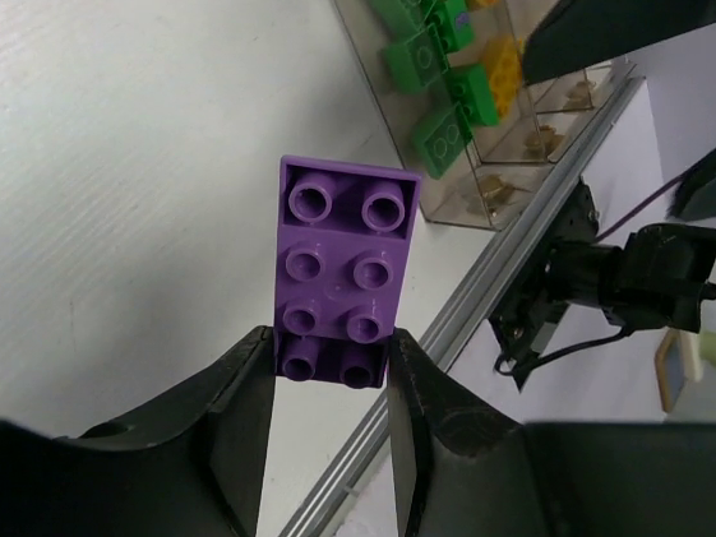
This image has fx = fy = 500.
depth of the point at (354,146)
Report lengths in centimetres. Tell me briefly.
In camera coordinates, the point at (354,146) has a depth of 33.0 centimetres.
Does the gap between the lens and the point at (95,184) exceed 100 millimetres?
Yep.
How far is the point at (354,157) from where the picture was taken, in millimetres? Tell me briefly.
The distance from the camera to the point at (354,157) is 331 millimetres.
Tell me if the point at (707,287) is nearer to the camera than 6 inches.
Nope.
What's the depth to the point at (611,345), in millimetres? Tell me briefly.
Looking through the camera, the point at (611,345) is about 681 millimetres away.
